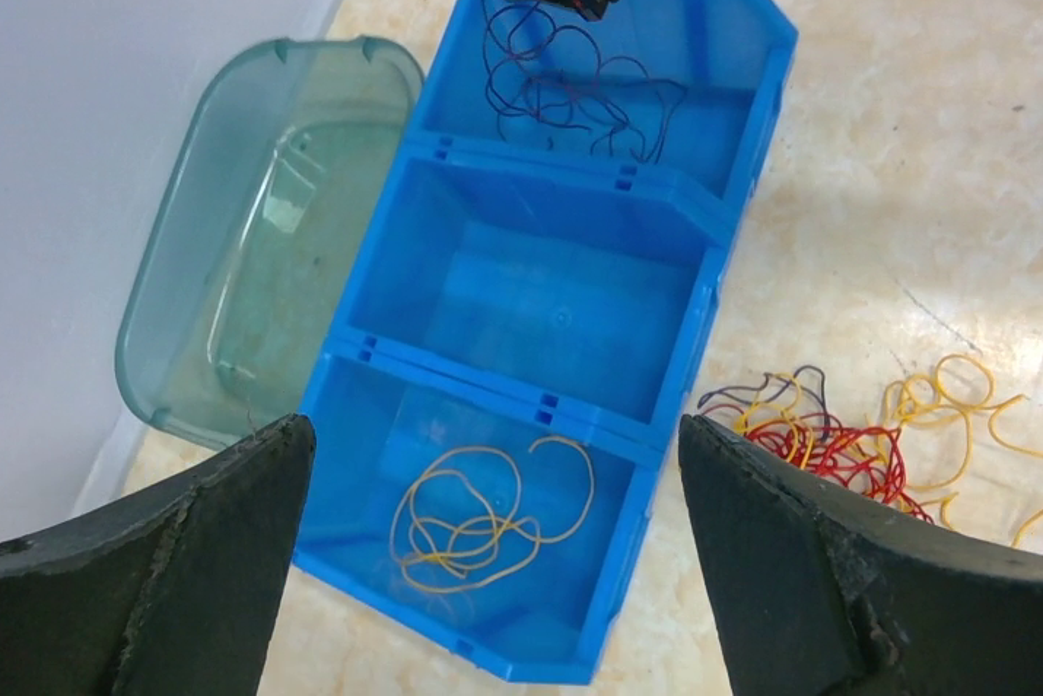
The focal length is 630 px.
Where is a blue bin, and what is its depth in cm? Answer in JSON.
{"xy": [394, 412], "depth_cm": 53.0}
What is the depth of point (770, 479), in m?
0.100
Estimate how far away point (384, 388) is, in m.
0.508
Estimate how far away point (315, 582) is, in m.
0.533
